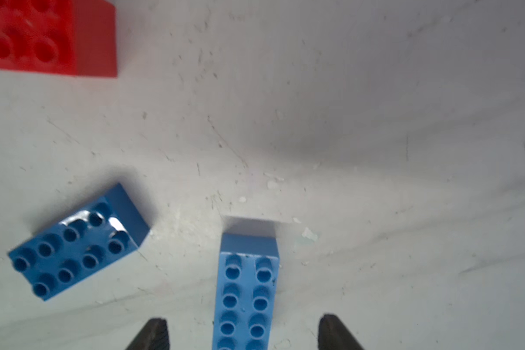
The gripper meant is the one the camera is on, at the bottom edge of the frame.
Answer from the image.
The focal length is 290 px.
Query: find the forward offset of the light blue studded plastic brick at (250, 257) from the fingertips along the approach axis
Use millimeters.
Result: About 56 mm.
Query: What side-to-side motion aligns the claw with the light blue studded plastic brick at (250, 257), in millimeters?
Result: 4 mm to the right.
